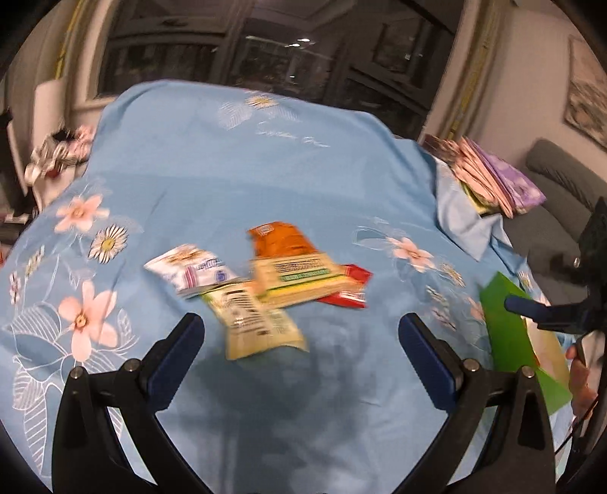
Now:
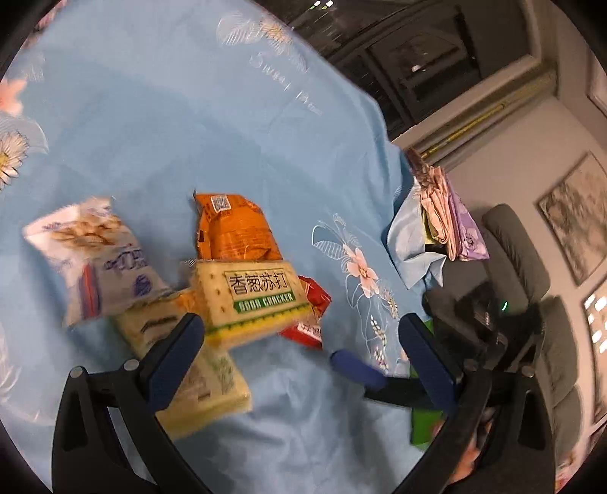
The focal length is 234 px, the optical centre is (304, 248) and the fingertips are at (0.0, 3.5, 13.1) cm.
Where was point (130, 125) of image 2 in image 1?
[190, 205]
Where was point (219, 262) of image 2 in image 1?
[267, 258]
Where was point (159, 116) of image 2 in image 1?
[207, 194]
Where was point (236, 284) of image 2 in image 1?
[279, 267]
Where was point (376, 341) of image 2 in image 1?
[435, 303]
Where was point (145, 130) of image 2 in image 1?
[202, 205]
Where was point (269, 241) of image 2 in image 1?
[304, 242]
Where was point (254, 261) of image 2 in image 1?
[294, 255]
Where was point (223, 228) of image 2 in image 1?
[269, 242]
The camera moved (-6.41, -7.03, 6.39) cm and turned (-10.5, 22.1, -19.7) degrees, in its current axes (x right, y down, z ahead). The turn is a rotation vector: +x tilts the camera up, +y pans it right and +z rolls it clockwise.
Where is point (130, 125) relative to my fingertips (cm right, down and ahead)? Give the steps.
Match in image 1: (190, 205)
Lens distortion: too large to triangulate
Depth ≈ 16.0 cm
Right of the camera ≈ -17.4 cm
Down from the camera ≈ -12.2 cm
Offset = (right, down, depth) - fingertips = (-17.4, -12.2, 16.0) - (0.0, 3.5, 13.1) = (-17.4, -15.7, 2.9) cm
Between the fingers? no
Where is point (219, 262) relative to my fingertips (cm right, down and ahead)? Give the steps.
Match in image 1: (267, 258)
Lens distortion: small
Corrected for the turn = (267, 258) rotated by (10.5, -22.1, 19.7) degrees = (170, 181)
Shift in y = 181 - 262 = -81 px
Pixels from centre = 181 - 248 = -67 px
Depth = (focal length · move down - pixels from centre · move ahead) / shift = (234 · (-7.03) - (-67) · 6.39) / (-81) = (-1645.02 - (-428.13)) / (-81) = -1216.89 / (-81) = 15.0 cm
Right of the camera ≈ -5.7 cm
Down from the camera ≈ 0.9 cm
Offset = (right, down, depth) - fingertips = (-5.7, 0.9, 15.0) - (0.0, 3.5, 13.1) = (-5.7, -2.6, 1.9) cm
Between the fingers? no
